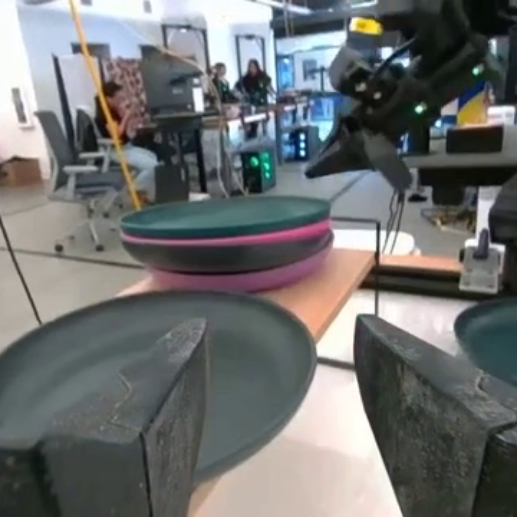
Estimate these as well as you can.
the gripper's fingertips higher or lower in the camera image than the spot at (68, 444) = higher
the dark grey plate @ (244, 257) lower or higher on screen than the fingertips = higher
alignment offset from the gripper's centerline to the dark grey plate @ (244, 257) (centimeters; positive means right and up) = [-1, -6]
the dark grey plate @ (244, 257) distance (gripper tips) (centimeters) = 25
